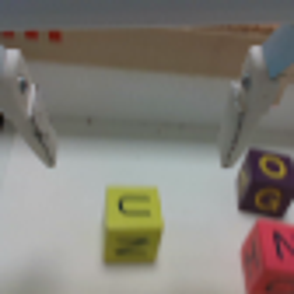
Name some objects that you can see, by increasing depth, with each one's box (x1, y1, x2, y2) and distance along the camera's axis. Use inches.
1. red letter cube: [242, 220, 294, 294]; 8.7 in
2. yellow letter cube: [105, 186, 164, 262]; 8.7 in
3. red letter cube: [238, 150, 294, 217]; 10.7 in

